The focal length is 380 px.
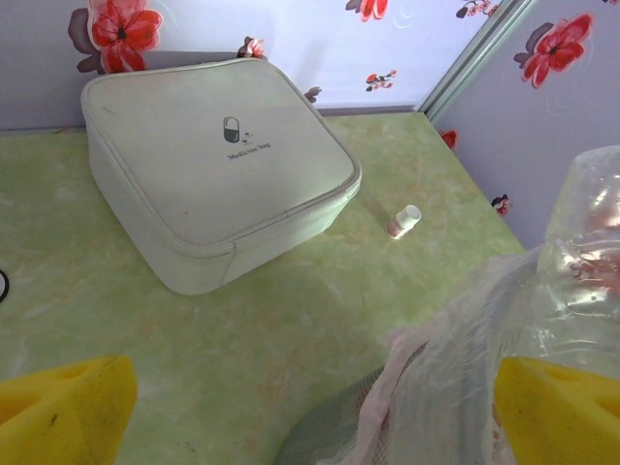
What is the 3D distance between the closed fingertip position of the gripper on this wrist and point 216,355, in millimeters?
306

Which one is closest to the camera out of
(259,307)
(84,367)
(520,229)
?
(84,367)

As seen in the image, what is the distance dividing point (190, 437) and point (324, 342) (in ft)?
0.536

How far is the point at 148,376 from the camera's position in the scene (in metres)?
0.340

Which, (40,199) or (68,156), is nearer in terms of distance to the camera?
(40,199)

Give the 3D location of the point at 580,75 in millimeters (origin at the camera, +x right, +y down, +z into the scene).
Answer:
(425, -246, 591)

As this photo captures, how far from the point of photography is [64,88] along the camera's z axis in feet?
1.382

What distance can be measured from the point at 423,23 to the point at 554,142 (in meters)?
0.299

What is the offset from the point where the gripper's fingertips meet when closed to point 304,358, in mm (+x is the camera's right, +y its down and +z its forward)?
(-7, 105, 310)

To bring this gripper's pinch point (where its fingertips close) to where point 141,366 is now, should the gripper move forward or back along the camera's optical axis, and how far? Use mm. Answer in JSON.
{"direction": "forward", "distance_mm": 247}

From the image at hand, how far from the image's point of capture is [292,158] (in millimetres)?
426

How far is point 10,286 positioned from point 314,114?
1.201 ft

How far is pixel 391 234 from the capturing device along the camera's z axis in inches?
21.61

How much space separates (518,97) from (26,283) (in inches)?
30.13

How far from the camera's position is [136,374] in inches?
13.27

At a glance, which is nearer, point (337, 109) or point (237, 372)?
point (237, 372)

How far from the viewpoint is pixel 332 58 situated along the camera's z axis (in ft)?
1.877

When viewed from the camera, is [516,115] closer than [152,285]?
No

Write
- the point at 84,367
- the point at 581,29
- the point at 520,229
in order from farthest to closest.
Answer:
the point at 520,229
the point at 581,29
the point at 84,367

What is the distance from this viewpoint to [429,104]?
79.2cm

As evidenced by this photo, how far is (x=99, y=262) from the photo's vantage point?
0.376 metres

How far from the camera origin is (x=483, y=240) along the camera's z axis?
63.3 centimetres

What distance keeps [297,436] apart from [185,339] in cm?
13.9

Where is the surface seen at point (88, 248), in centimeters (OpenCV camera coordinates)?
(-22.2, 1.6, 37.9)

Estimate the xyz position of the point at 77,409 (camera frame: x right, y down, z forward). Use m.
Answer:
(-0.045, 0.034, 0.072)

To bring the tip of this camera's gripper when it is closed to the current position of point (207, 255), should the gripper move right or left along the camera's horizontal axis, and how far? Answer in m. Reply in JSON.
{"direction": "left", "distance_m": 0.089}

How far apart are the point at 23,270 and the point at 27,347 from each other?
72 mm
